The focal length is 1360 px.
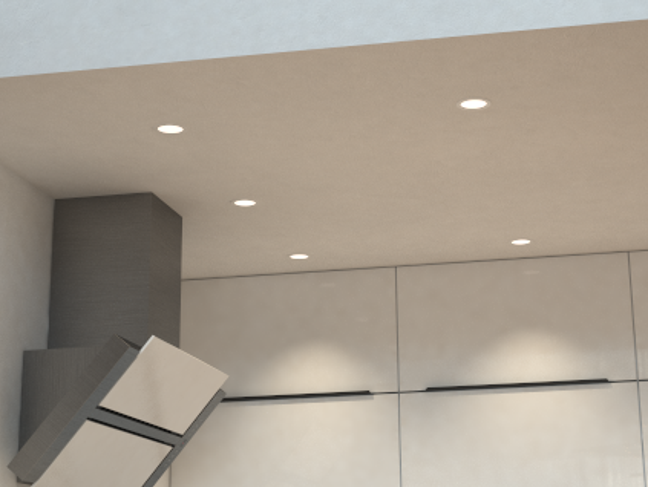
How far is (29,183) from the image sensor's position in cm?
404

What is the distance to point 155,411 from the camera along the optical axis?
4.13 metres

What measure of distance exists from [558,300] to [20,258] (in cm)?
197

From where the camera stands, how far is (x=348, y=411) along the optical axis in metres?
4.98

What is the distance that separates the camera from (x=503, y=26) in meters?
2.99

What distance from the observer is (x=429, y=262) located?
16.5 ft

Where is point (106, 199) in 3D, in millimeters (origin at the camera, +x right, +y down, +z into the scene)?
(-657, -133, 4161)

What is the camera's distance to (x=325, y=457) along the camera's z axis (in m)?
4.96

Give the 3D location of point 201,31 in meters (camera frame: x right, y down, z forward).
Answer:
(-0.28, -0.49, 3.15)

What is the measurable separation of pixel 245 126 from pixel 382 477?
1795 mm

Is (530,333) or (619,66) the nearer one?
(619,66)

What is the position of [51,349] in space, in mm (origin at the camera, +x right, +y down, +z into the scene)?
(-770, 301, 3906)

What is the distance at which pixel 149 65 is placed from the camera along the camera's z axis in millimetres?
3165

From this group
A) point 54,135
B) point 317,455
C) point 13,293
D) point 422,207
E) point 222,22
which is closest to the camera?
point 222,22

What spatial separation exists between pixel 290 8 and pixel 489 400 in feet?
7.16

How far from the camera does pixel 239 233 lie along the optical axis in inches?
181

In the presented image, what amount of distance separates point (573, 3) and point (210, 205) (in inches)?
65.2

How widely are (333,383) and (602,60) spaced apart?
219 cm

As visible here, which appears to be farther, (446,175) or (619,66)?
(446,175)

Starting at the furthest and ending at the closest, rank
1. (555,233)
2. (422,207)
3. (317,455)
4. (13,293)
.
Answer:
(317,455) → (555,233) → (422,207) → (13,293)

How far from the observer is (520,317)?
16.1ft

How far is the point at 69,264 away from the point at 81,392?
0.57 m

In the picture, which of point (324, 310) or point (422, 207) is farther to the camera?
point (324, 310)
